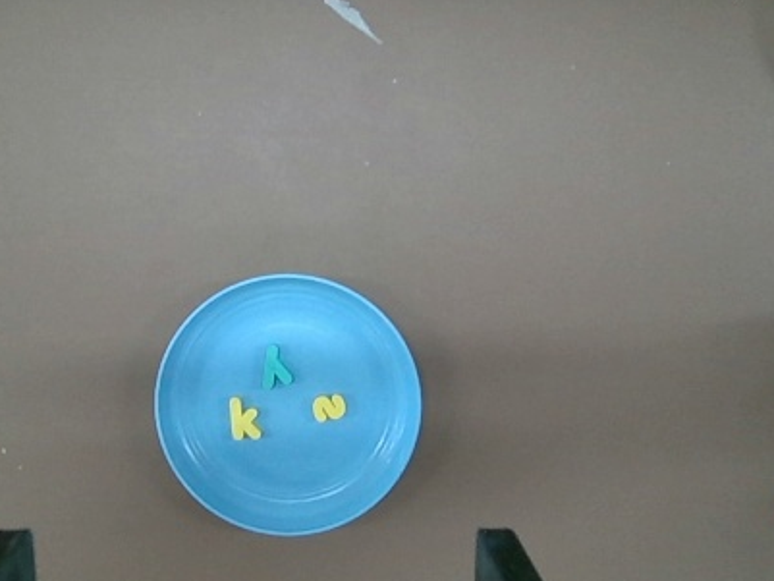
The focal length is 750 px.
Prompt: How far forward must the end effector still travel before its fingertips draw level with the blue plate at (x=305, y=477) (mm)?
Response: 400

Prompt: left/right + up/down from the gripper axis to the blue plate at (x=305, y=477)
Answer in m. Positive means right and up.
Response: (0.010, -0.138)

